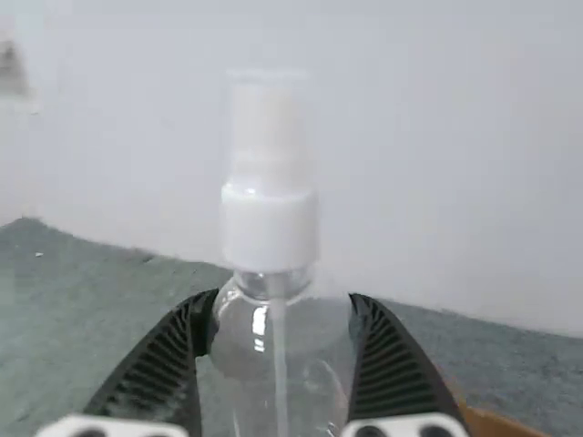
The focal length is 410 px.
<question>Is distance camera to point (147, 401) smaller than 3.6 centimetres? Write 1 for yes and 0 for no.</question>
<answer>0</answer>
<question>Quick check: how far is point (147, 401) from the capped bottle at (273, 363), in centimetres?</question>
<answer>They're about 4 centimetres apart.</answer>
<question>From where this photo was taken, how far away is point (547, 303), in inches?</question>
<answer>The depth is 21 inches.</answer>
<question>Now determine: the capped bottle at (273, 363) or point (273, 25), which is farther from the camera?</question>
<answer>Point (273, 25) is the more distant one.</answer>
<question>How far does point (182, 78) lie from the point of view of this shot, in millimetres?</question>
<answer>Point (182, 78) sits about 517 millimetres away.</answer>
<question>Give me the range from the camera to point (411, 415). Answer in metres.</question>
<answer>0.08 metres from the camera.</answer>
